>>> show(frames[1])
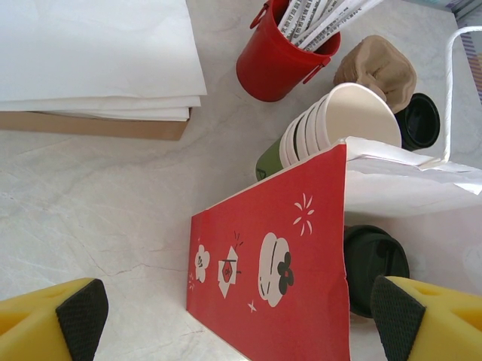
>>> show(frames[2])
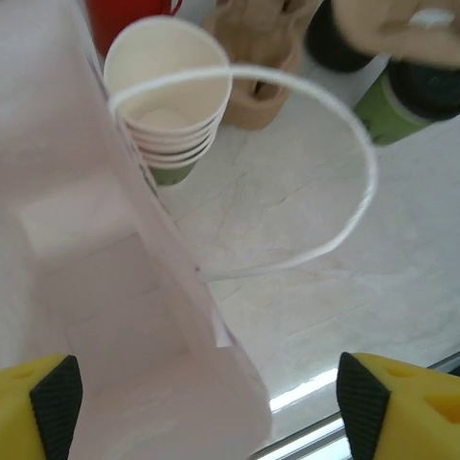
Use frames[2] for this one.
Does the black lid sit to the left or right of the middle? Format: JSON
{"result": "right"}
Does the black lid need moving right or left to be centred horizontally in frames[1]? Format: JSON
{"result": "left"}
